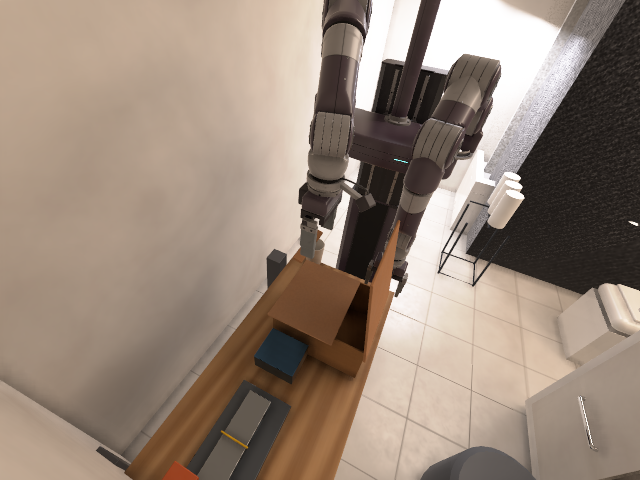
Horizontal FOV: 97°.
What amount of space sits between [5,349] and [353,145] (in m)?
1.021

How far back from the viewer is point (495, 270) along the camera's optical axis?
229.3cm

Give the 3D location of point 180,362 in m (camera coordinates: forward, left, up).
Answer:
(1.369, 0.676, -0.594)

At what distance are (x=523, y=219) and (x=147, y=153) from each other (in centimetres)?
230.1

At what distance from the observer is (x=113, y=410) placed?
1.065 m

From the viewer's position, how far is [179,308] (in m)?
1.213

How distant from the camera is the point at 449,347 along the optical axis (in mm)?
1738

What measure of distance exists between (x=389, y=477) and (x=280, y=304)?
3.549 feet

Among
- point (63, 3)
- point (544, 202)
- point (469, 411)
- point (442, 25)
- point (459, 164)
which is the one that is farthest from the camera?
point (459, 164)

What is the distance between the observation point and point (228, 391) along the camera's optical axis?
71.6 cm

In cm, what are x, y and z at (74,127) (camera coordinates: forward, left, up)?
(63.4, 55.1, 25.2)

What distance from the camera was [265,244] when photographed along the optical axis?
1.783 meters

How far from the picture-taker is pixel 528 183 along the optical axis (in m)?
1.879

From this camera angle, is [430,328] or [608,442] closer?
[608,442]

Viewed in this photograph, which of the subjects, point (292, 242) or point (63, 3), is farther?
point (292, 242)

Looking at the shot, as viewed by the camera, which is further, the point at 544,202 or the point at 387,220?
the point at 544,202

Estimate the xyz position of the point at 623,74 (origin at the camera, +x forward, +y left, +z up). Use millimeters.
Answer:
(1421, -1527, 832)

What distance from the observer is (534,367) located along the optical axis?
169.8 cm

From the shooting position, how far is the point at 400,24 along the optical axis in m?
2.508

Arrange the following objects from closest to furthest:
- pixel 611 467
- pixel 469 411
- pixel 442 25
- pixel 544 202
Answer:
pixel 611 467, pixel 469 411, pixel 544 202, pixel 442 25

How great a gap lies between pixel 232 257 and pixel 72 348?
734mm

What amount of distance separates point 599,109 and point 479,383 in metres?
1.637

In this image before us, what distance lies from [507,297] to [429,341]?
2.655 ft
